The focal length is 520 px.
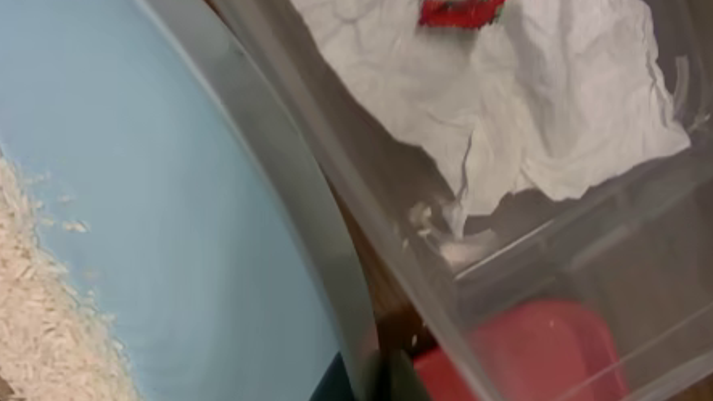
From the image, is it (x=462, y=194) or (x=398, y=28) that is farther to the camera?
(x=462, y=194)

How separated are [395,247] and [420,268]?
1.8 centimetres

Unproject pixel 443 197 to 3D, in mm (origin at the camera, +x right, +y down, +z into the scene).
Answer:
(39, -2, 235)

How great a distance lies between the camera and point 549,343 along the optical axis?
0.946ft

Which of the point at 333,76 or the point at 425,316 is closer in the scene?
the point at 333,76

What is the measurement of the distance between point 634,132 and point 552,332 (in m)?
0.118

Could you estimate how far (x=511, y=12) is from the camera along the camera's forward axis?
203 mm

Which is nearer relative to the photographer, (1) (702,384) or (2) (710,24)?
(2) (710,24)

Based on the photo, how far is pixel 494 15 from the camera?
0.175 m

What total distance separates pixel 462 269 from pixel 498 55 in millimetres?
102

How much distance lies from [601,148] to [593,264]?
0.213ft

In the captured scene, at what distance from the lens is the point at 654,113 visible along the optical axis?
0.236m

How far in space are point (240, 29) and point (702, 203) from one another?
0.247 metres

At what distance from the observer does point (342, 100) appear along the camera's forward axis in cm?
21.5

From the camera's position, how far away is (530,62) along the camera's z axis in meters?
0.213

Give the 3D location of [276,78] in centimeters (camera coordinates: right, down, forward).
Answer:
(-3.2, -5.0, 21.2)

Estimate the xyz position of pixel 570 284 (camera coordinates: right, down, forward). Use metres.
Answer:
(0.110, 0.043, 0.266)

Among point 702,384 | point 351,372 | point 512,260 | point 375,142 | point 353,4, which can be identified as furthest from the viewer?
point 702,384

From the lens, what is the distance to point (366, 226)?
0.790 feet

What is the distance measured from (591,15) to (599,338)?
0.173 metres

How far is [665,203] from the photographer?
0.855 feet

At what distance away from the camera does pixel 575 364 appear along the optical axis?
29.6 cm

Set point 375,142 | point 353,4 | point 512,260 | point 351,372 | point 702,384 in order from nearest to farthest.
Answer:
point 351,372 < point 353,4 < point 375,142 < point 512,260 < point 702,384
